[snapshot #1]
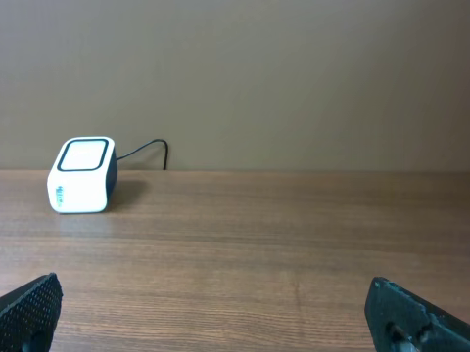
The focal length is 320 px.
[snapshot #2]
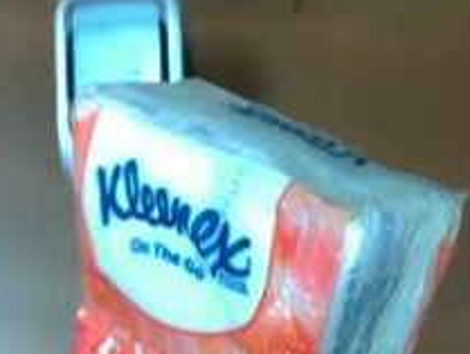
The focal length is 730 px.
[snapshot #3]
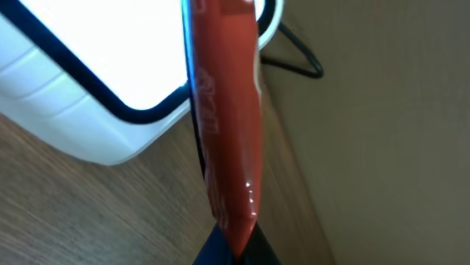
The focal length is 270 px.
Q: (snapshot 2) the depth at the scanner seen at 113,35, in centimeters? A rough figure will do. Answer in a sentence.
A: The camera is separated from the scanner seen at 113,35 by 51 cm.
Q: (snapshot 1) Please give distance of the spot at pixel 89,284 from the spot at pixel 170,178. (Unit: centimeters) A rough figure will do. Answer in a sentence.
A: distance from the spot at pixel 89,284 to the spot at pixel 170,178 is roughly 28 cm
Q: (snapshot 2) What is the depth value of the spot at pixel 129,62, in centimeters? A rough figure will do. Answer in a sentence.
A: Relative to the camera, the spot at pixel 129,62 sits at a depth of 51 cm.
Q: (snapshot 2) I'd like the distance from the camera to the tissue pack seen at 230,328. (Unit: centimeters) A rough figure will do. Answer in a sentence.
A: The tissue pack seen at 230,328 lies at roughly 9 cm from the camera.
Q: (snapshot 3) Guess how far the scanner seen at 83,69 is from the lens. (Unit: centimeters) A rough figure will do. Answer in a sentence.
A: The range from the camera to the scanner seen at 83,69 is 9 cm.
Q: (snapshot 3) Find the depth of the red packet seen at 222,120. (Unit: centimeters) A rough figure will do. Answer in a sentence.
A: The red packet seen at 222,120 appears at a camera distance of 6 cm.
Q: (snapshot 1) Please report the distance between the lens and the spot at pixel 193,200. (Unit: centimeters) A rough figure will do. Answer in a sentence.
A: The spot at pixel 193,200 appears at a camera distance of 53 cm.
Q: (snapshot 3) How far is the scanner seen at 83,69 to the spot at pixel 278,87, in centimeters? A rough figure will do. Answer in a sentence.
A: The real-world distance between the scanner seen at 83,69 and the spot at pixel 278,87 is approximately 21 cm.
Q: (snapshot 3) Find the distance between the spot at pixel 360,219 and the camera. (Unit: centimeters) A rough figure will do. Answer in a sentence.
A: The picture puts the spot at pixel 360,219 at a depth of 36 cm.
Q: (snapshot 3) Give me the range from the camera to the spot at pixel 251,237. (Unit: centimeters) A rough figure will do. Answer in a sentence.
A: Judging by eye, the spot at pixel 251,237 is 7 cm from the camera.
